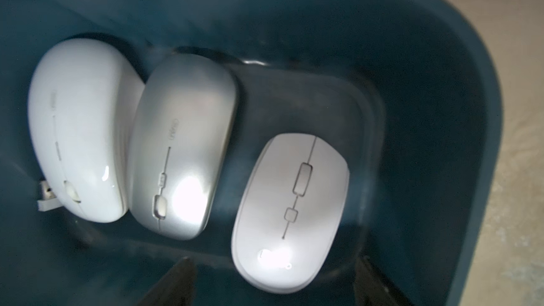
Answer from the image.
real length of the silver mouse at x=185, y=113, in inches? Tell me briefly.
The longest visible dimension of the silver mouse at x=185, y=113 is 4.0 inches.
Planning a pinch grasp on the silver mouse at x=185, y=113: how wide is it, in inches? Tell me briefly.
The physical width of the silver mouse at x=185, y=113 comes out to 2.1 inches.
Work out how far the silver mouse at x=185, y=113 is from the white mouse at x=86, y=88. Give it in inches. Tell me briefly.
Straight-line distance, the silver mouse at x=185, y=113 to the white mouse at x=86, y=88: 2.1 inches.
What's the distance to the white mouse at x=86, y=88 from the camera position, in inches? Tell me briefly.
In this image, the depth of the white mouse at x=86, y=88 is roughly 4.5 inches.
